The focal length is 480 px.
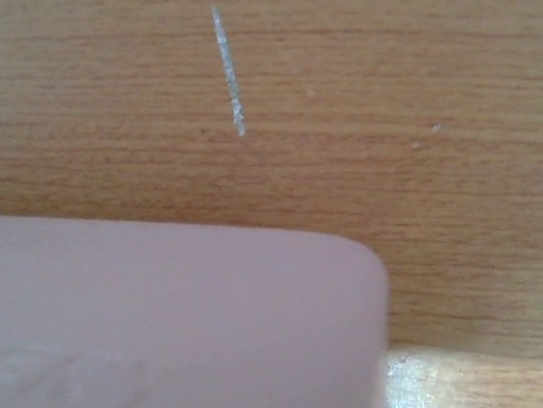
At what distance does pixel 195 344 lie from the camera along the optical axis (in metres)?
0.069

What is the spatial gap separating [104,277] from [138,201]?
27 mm

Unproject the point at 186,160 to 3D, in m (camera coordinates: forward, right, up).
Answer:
(0.101, -0.018, 0.009)

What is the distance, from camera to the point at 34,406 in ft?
0.194

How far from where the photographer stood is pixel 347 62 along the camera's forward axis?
88 mm

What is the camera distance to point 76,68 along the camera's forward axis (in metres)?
0.101

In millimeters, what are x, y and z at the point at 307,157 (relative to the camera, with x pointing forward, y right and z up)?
(94, 7, 9)

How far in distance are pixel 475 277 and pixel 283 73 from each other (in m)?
0.055

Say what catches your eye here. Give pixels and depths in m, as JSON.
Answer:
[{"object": "pink case", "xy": [131, 366], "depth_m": 0.065}]

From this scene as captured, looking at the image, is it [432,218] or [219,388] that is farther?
[432,218]

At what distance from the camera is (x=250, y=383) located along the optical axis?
0.064 metres

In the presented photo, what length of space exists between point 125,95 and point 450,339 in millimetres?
85

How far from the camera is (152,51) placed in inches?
3.79

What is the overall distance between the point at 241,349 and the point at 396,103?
2.04 inches

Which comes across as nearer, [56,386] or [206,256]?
[56,386]

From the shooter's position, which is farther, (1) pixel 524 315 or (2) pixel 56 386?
(1) pixel 524 315

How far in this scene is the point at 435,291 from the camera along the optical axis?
0.311ft

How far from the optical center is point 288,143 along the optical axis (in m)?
0.094
